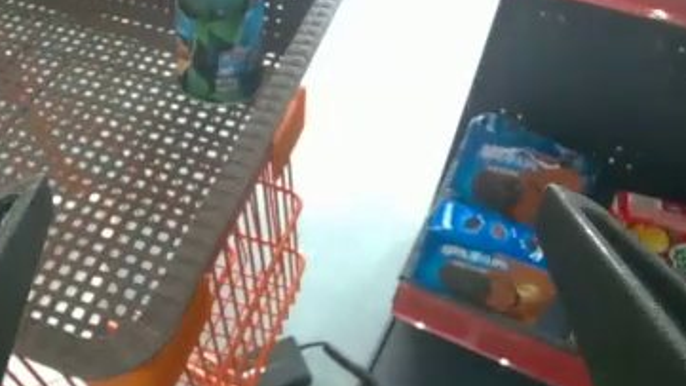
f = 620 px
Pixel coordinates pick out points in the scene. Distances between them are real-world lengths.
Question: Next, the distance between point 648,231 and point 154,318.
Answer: about 59.7 centimetres

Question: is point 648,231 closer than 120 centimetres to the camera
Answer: yep

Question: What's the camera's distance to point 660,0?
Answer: about 40.1 centimetres

